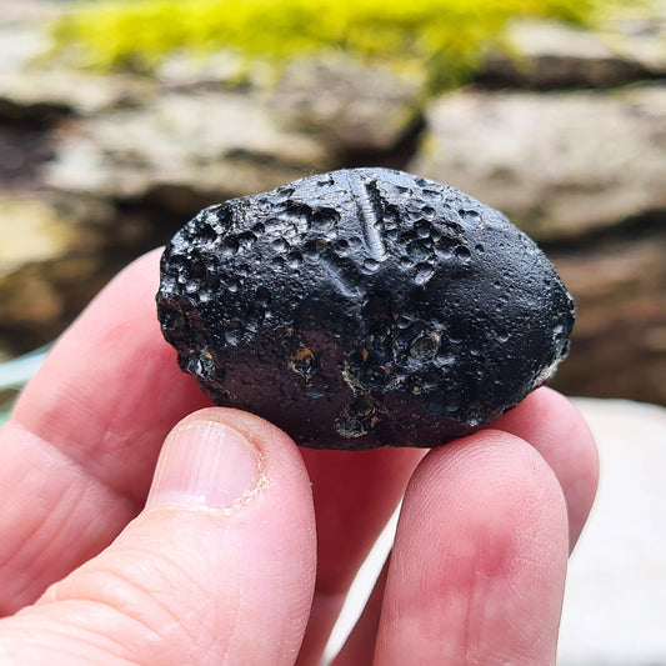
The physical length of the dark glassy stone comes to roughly 0.047 m.
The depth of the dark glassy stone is 0.125 m.
